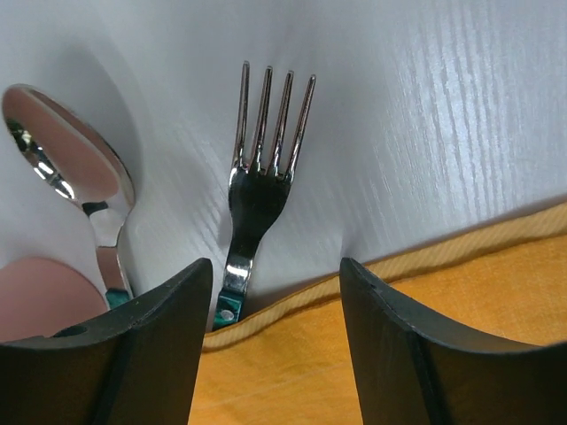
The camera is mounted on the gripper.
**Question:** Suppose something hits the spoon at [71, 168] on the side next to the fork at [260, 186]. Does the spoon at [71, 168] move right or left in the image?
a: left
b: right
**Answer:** a: left

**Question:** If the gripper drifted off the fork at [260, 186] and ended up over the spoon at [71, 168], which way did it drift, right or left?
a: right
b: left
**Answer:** b: left

